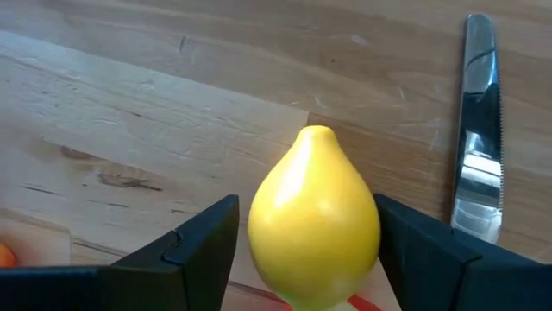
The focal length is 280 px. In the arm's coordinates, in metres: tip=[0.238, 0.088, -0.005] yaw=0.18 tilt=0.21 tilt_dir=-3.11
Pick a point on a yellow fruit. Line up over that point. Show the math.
Yellow fruit: pixel (313, 228)
Going straight down, the gripper lands at: (308, 202)
Error right in the picture ≈ 0.005 m
Error up in the picture ≈ 0.008 m, ignoring height (the point only appears below the landing spot because of the viewpoint)
Picture right, in the arm's axes = (cos(yaw), sin(yaw)) = (cos(0.18), sin(0.18)) = (0.984, 0.179)
Picture up, in the arm's axes = (-sin(yaw), cos(yaw)) = (-0.179, 0.984)
Move = error right × picture right + error up × picture up = 0.005 × (0.984, 0.179) + 0.008 × (-0.179, 0.984) = (0.003, 0.009) m
Goal = tip + move = (0.238, 0.088) + (0.003, 0.009) = (0.241, 0.097) m
Length of the move = √(0.003² + 0.009²) = 0.009 m
Lined up already (within 0.02 m)? 0.009 < 0.02, so yes
